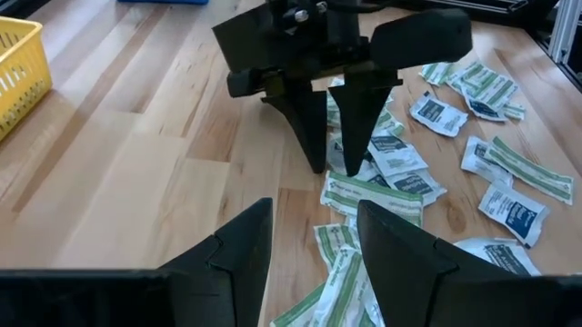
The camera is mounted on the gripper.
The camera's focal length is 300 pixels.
Tearing strips off a print of this image starting at its top, which of the green strip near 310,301 or the white antiseptic pad packet near 507,207 is torn away first?
the white antiseptic pad packet
Which way should a wrist camera swing, right or left, to re-center its view from the white antiseptic pad packet near 507,207 to the green strip?
left
In a mirrored copy of this image, which would be further right, the green strip or the white antiseptic pad packet near 507,207?
the green strip
